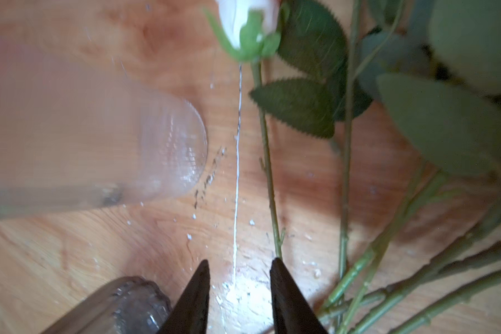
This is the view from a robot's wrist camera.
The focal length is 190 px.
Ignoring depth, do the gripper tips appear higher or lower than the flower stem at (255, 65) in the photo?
lower
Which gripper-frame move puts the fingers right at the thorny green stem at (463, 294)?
right by 11.5 cm; down by 1.3 cm; back by 0.5 cm
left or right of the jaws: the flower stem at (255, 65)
right
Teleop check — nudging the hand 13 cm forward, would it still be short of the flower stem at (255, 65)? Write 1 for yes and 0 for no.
0
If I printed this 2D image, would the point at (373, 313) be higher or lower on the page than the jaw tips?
lower
